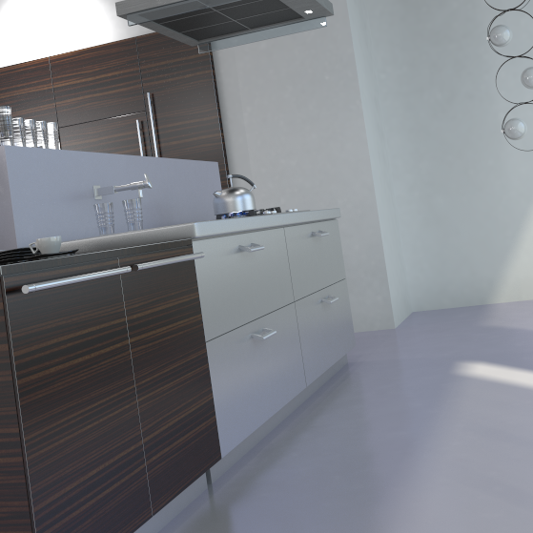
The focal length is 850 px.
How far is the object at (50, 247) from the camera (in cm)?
268.1
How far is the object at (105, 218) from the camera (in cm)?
316.6
